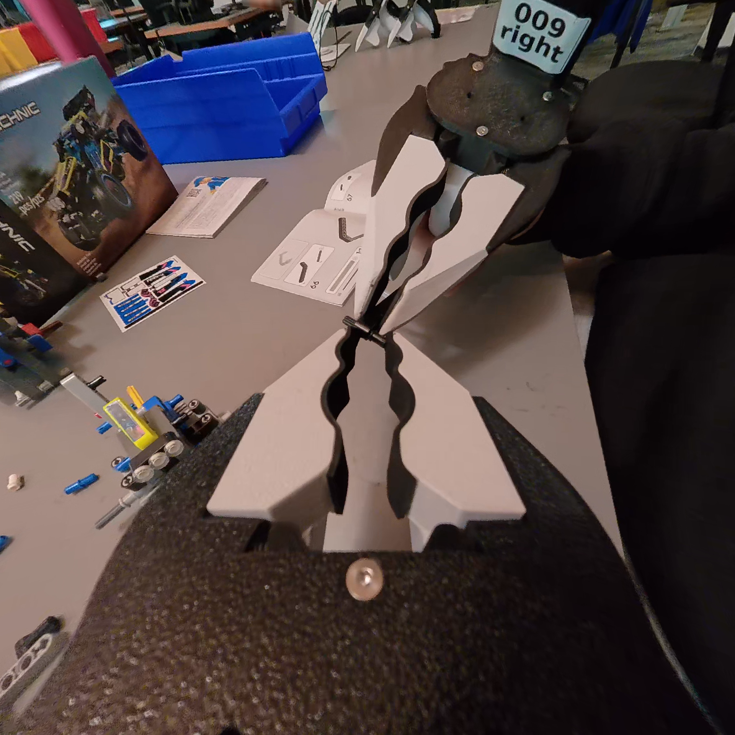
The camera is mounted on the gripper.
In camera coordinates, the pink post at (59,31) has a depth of 42.9 centimeters.
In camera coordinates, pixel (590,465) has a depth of 16.3 centimeters.
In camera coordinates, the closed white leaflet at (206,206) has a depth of 39.2 centimeters.
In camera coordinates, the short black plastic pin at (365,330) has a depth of 14.2 centimeters.
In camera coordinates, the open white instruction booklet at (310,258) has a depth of 30.0 centimeters.
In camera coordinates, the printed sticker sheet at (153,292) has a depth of 30.8 centimeters.
